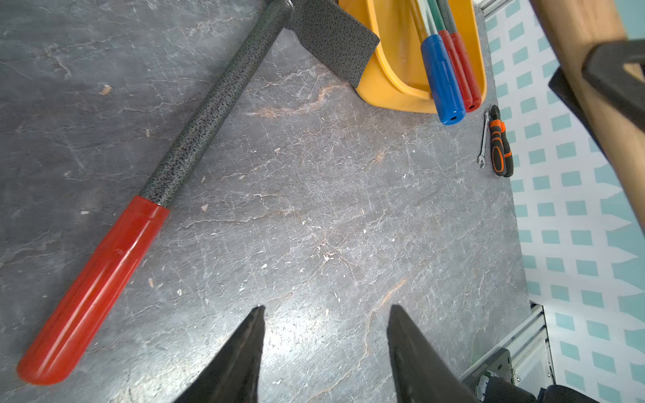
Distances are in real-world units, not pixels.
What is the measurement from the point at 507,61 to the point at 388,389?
0.753 m

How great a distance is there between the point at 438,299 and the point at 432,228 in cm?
10.5

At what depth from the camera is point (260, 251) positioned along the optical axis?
22.4cm

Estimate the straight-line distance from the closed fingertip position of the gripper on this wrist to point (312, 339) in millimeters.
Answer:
173

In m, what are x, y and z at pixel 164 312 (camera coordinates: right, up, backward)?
(-0.129, -0.088, -0.181)

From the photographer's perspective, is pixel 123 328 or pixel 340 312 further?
pixel 340 312

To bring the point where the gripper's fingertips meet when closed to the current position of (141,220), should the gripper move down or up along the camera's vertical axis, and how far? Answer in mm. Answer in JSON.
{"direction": "up", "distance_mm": 35}

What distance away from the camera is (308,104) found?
27.3cm

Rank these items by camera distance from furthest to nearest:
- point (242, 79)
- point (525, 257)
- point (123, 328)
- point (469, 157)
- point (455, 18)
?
point (525, 257), point (469, 157), point (455, 18), point (242, 79), point (123, 328)

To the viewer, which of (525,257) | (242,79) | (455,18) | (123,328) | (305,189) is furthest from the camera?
(525,257)

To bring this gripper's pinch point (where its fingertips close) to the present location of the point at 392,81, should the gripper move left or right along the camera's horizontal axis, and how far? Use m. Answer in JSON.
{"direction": "right", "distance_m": 0.075}

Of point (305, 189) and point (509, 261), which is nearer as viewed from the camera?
point (305, 189)

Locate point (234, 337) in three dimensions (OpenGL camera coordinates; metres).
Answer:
(-0.031, -0.045, -0.076)

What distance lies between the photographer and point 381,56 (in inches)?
9.46

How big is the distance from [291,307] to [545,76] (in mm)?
731

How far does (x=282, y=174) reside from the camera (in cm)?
24.6

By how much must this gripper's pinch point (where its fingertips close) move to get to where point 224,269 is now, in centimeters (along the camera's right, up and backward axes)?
(-9.2, -1.2, -11.1)

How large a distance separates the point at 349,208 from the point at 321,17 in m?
0.202

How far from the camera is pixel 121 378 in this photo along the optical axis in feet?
0.537

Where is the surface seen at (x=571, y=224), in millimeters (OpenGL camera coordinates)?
(549, -60, -500)

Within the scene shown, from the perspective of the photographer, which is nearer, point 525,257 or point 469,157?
point 469,157

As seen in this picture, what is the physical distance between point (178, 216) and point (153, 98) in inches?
3.85

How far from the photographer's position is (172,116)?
0.657 ft

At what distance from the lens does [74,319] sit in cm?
13.9

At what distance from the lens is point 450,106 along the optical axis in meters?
0.252

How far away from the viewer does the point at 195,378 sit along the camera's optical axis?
0.608 ft

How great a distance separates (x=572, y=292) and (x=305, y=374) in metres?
0.634
